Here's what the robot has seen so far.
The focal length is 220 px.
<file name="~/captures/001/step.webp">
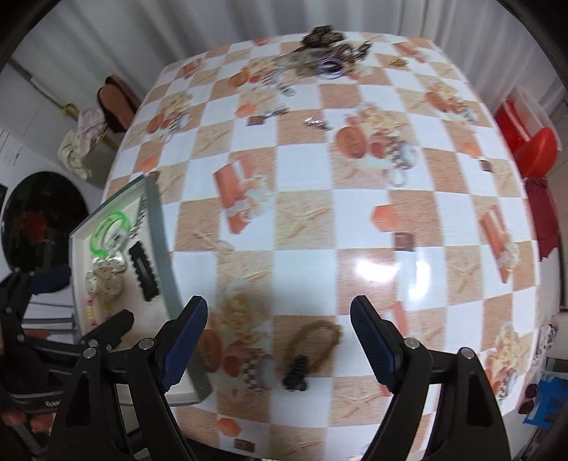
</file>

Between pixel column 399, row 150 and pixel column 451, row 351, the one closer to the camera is pixel column 451, row 351.
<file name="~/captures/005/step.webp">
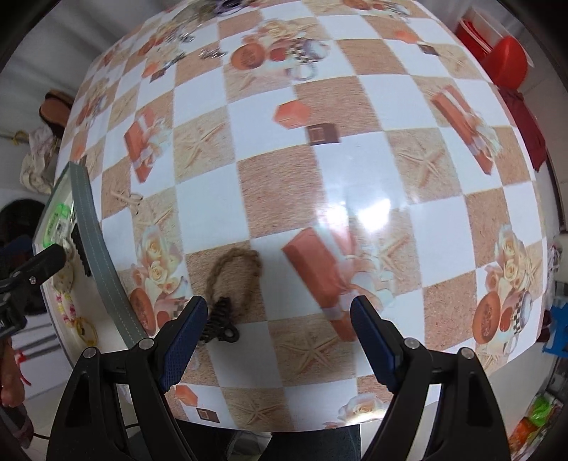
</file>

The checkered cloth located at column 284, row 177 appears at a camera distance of 16.4 cm.
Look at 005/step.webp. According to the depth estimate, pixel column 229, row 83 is 17.6 cm from the camera.
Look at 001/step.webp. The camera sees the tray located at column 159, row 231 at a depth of 24.5 cm.
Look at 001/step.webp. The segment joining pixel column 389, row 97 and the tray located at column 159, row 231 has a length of 37.8 cm.
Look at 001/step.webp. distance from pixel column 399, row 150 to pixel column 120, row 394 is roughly 53.7 cm
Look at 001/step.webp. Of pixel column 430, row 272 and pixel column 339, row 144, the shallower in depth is pixel column 430, row 272.
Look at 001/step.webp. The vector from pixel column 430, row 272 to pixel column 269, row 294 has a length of 17.3 cm.
